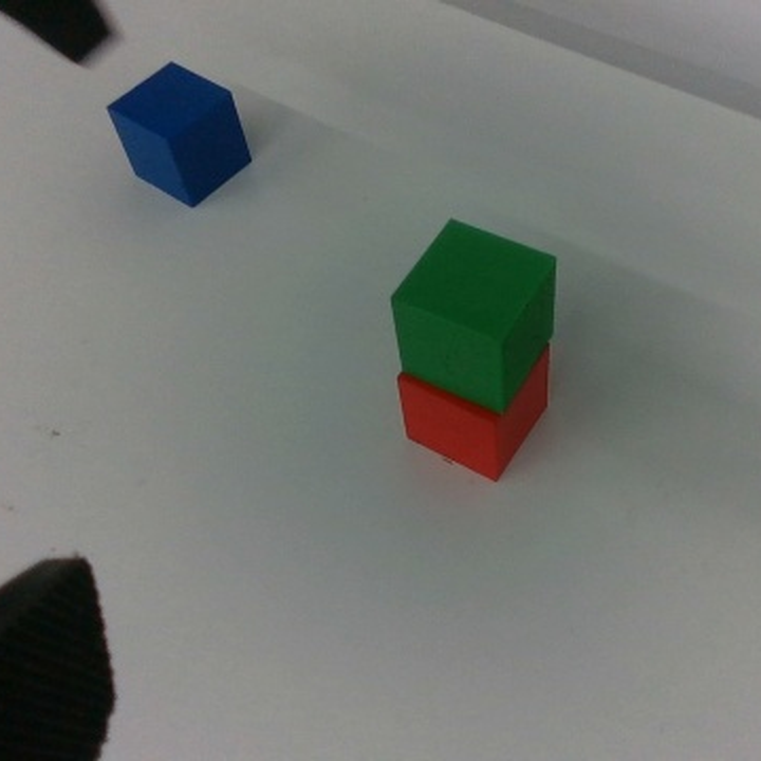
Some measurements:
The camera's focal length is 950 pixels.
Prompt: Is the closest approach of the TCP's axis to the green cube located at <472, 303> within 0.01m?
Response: no

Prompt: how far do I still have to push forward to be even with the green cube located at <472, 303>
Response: 0.261m

